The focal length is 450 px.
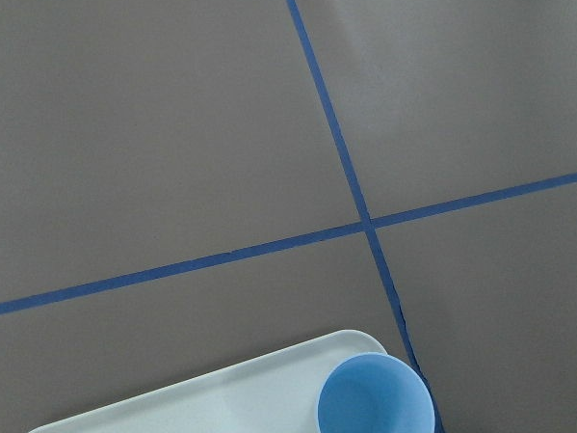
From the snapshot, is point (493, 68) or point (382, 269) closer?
point (382, 269)

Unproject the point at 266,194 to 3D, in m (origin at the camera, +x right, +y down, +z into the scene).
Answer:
(-0.021, -0.021, 0.430)

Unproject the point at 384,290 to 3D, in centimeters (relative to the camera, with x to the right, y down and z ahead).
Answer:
(8.7, 6.7, 40.4)

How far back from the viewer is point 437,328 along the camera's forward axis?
395 millimetres

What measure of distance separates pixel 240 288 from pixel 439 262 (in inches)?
7.31

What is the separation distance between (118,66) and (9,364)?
0.304 meters

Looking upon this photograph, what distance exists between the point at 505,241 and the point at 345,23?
29.7 cm

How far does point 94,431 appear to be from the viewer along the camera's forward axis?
34.3cm

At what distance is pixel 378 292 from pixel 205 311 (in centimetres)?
15.3

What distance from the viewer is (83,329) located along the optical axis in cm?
37.2

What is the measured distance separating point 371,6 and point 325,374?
416 millimetres

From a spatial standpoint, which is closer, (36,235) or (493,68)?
(36,235)

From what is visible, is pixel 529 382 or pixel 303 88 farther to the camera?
pixel 303 88

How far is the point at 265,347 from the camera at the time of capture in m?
0.378

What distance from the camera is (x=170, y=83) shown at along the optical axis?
18.49 inches

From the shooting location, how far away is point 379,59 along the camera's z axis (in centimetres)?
50.1

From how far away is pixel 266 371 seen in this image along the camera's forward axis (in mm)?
369

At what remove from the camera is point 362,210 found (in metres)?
0.432

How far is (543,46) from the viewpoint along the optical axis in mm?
526

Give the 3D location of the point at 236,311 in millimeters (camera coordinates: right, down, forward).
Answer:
(-45, 82, 387)

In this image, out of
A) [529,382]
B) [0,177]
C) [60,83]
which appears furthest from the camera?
[60,83]

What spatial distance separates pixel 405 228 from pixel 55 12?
444 mm

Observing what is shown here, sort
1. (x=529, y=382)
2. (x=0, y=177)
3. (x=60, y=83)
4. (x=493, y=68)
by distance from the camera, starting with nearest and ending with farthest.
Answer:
(x=529, y=382) → (x=0, y=177) → (x=60, y=83) → (x=493, y=68)
